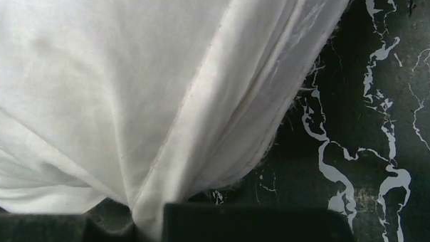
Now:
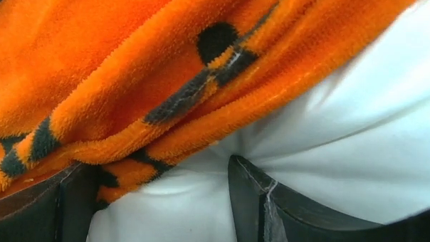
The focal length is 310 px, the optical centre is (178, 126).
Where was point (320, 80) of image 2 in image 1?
out of view
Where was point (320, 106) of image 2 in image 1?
out of view
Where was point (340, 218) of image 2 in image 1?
on the gripper
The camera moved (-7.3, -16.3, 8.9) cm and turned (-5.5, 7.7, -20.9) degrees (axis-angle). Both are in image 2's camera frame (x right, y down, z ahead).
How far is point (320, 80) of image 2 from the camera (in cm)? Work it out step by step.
Same point in image 1: out of view, so can't triangulate
Depth by eye ≈ 10.7 cm
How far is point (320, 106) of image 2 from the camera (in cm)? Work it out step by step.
Same point in image 1: out of view, so can't triangulate
Depth by eye ≈ 10.7 cm
